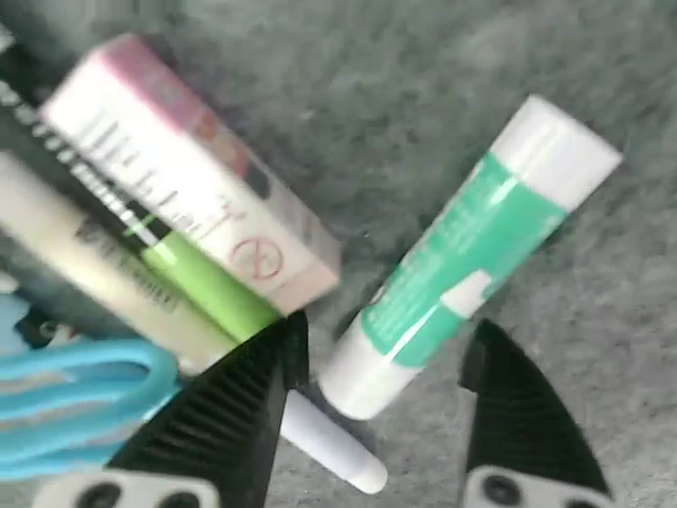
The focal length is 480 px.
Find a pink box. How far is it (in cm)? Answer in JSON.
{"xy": [189, 169], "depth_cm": 8.6}
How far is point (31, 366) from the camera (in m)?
0.11
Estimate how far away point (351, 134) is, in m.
0.10
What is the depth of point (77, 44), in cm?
8.9
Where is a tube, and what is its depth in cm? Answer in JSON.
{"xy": [464, 245], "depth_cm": 9.6}
